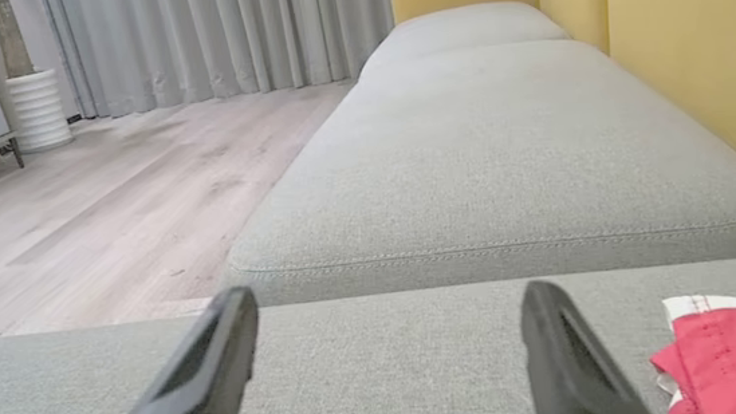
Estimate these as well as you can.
- Tell me the depth offset from the spot at pixel <78, 378> to the spot at pixel <154, 23>.
- 10.9 feet
- Measure how far the spot at pixel <78, 378> and the spot at pixel <485, 63> are from each other.
- 3.3 feet
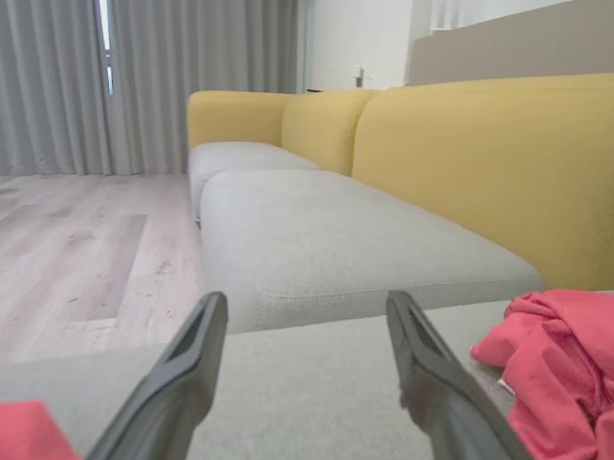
- Tell me the depth offset from the spot at pixel <327, 418> to the spot at pixel <520, 2>.
- 4.3 feet
- Measure how far the spot at pixel <327, 418> and the spot at pixel <47, 165> are from each other.
- 11.8 feet
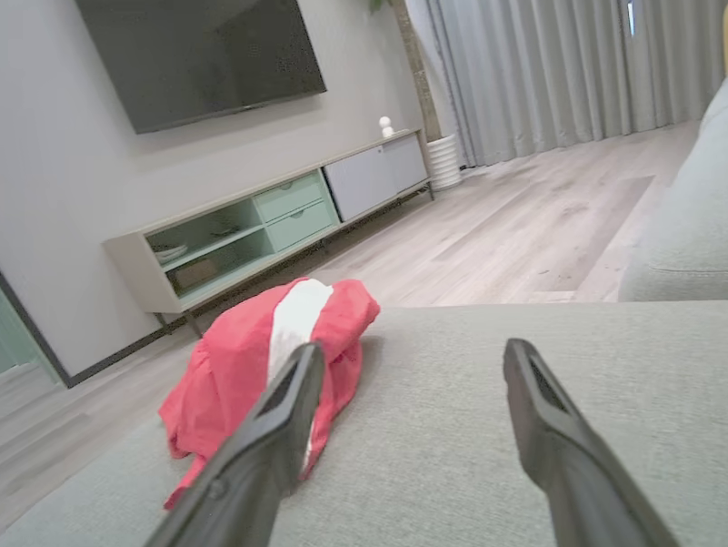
- Measure how far the spot at pixel <572, 187> and the spot at pixel <143, 503> are from each other.
- 7.7 feet
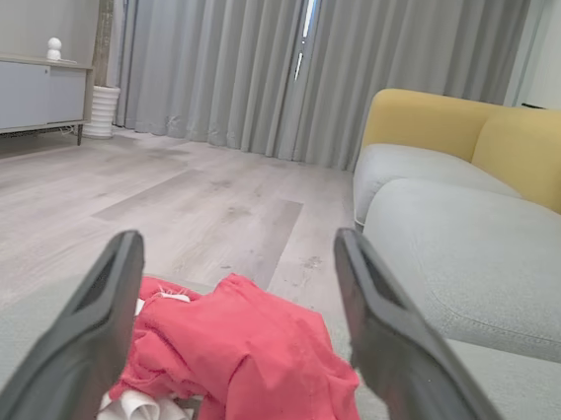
- Measure how far the spot at pixel <13, 107> and the spot at pixel <427, 96> are from each other.
- 7.2 feet
